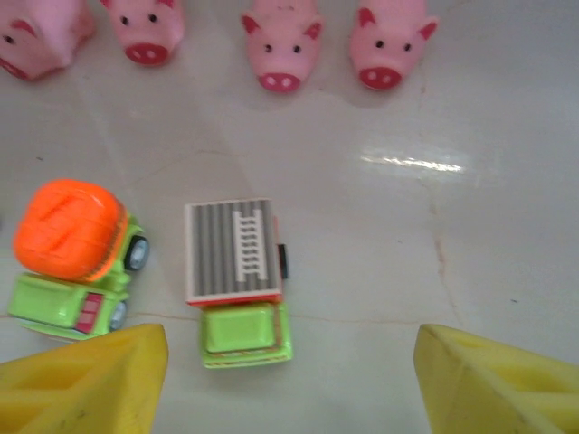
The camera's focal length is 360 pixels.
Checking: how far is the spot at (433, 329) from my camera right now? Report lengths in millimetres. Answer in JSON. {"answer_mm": 86}
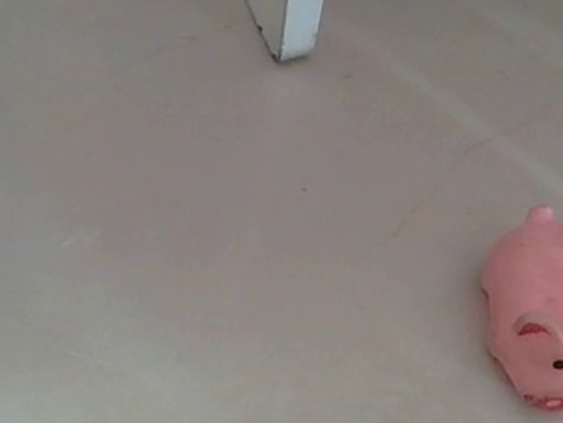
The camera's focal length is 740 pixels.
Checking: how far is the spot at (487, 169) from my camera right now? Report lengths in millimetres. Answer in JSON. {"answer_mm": 228}
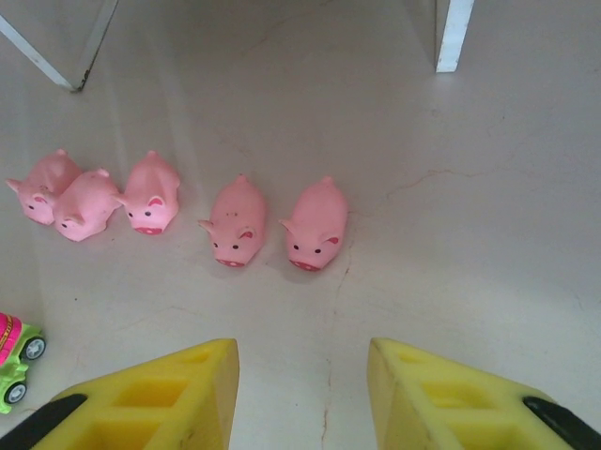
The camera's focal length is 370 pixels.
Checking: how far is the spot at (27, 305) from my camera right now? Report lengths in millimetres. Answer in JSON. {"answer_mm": 233}
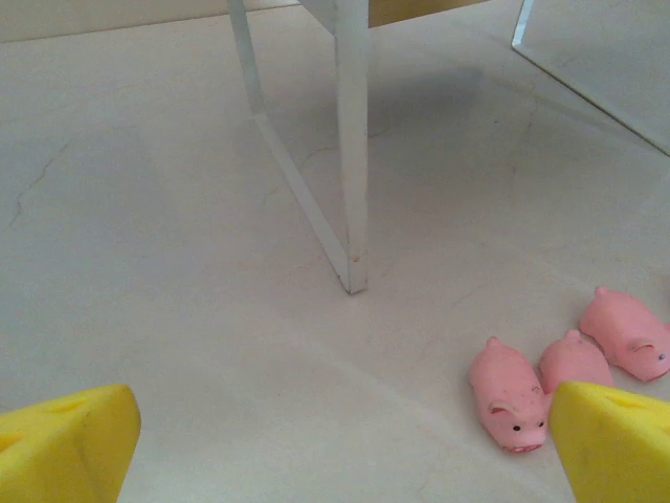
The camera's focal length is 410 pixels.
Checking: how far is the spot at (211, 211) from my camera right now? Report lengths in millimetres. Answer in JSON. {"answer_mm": 295}
